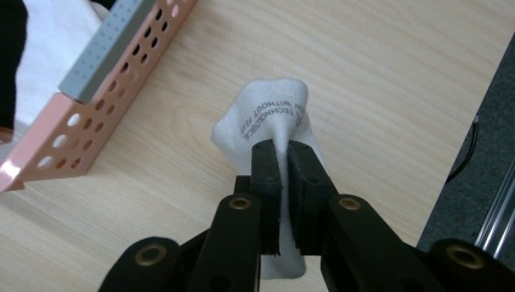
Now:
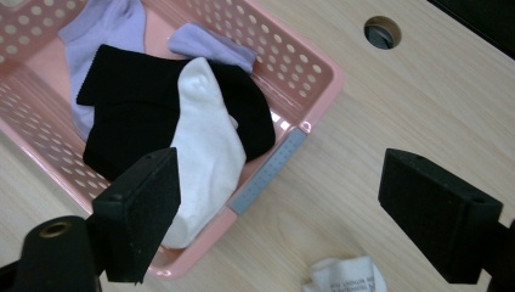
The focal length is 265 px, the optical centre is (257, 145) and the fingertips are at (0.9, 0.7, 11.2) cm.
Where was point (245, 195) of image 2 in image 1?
[79, 69]
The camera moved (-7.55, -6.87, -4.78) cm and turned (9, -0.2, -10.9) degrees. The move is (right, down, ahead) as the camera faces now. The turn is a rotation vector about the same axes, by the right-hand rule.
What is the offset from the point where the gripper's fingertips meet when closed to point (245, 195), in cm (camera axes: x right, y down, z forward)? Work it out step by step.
Same point in image 1: (79, 69)
Lens distortion: small
With the camera's turn undone = (79, 69) rotated by (-9, 0.2, 10.9) degrees = (100, 82)
Parallax in x = 100 − 245 = -145 px
Pixels from centre = 100 − 257 = -157 px
Depth = (focal length × move right − pixels from centre × move ahead) / parallax = (265 × (-7.55) − (-157) × (-4.78)) / (-145) = (-2000.75 − 750.46) / (-145) = -2751.21 / (-145) = 19.0 cm
Right of the camera = (x − centre x) × depth / focal length = (245 − 257) × 19.0 / 265 = -0.9 cm
Down from the camera = (y − centre y) × depth / focal length = (195 − 145) × 19.0 / 265 = 3.6 cm
Offset = (right, down, depth) − fingertips = (-0.9, 3.6, 19.0) − (0.9, 0.7, 11.2) = (-1.8, 2.9, 7.8) cm
Is that point where the fingertips would close? no
